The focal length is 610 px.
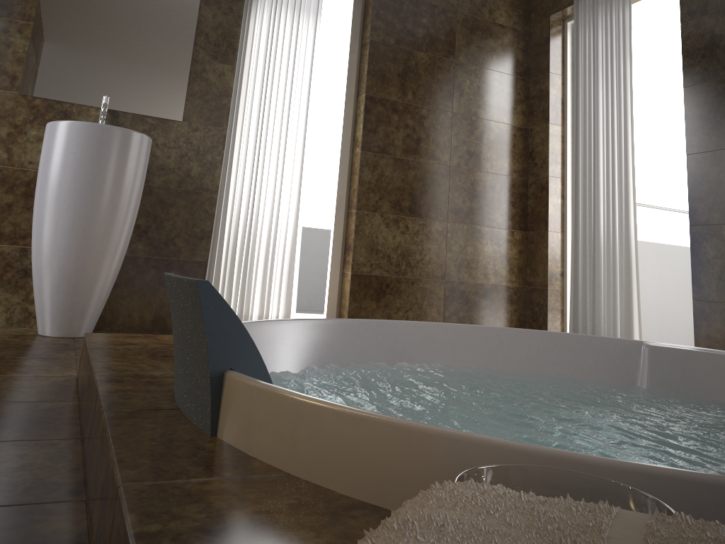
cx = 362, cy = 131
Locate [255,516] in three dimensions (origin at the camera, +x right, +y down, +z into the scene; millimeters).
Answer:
(-103, 370, 587)

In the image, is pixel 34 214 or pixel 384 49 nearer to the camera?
pixel 34 214

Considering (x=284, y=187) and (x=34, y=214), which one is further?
(x=284, y=187)

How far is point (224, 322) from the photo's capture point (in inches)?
34.5

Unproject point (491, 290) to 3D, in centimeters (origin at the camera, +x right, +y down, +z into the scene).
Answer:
(82, 101, 390)

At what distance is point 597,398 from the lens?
167cm

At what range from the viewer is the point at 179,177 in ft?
10.5

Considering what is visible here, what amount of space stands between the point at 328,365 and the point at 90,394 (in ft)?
2.51

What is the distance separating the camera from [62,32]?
306cm

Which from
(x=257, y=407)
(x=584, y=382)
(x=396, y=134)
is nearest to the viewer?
(x=257, y=407)

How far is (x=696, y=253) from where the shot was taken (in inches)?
117

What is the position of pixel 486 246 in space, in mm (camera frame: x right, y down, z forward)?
(800, 744, 3937)

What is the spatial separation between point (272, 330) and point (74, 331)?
1324 millimetres

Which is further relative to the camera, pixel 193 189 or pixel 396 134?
pixel 396 134

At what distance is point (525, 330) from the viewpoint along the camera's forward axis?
2185 mm

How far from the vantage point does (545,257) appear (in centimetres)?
391

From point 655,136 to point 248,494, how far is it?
398 cm

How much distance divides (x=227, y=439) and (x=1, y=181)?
252 centimetres

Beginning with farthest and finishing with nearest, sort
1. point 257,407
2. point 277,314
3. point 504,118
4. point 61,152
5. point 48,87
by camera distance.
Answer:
point 504,118
point 277,314
point 48,87
point 61,152
point 257,407

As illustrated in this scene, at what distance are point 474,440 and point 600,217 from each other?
3160mm

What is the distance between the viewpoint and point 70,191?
2.57 meters

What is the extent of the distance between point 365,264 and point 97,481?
9.08ft

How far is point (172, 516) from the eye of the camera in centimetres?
57
